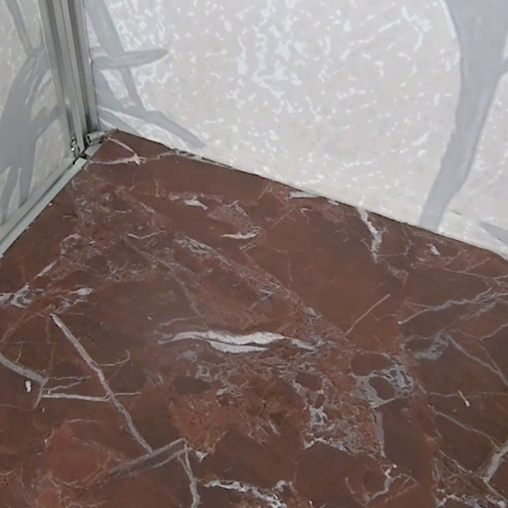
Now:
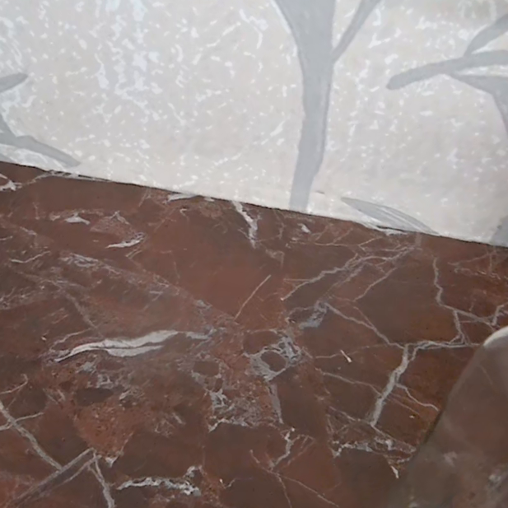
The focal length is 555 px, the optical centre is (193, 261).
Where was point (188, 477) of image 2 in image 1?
[276, 491]
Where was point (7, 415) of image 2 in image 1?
[107, 388]
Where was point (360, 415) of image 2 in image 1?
[472, 467]
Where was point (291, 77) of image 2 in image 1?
[446, 86]
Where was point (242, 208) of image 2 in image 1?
[367, 217]
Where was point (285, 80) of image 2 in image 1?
[439, 88]
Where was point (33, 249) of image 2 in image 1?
[149, 227]
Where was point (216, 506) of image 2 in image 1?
out of view
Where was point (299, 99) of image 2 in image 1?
[451, 110]
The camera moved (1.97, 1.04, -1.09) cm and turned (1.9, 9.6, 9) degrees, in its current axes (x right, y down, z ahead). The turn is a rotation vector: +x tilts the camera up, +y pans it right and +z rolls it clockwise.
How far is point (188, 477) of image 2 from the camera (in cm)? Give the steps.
Same point in image 1: (276, 491)
Lens distortion: small, but non-square pixels can throw off triangulation
Depth ≈ 37.9 cm
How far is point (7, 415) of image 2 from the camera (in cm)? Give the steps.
Same point in image 1: (107, 388)
Lens distortion: small, but non-square pixels can throw off triangulation
Depth ≈ 40.5 cm
